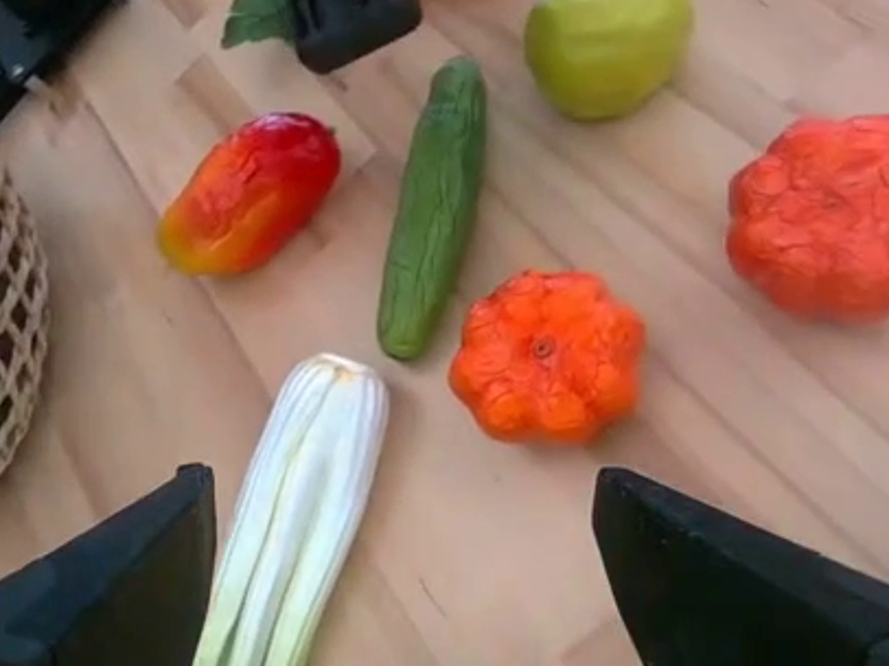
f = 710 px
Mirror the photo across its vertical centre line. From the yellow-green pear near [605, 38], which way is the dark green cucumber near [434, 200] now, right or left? Right
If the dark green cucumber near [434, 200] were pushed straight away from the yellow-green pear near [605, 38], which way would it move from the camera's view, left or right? Left
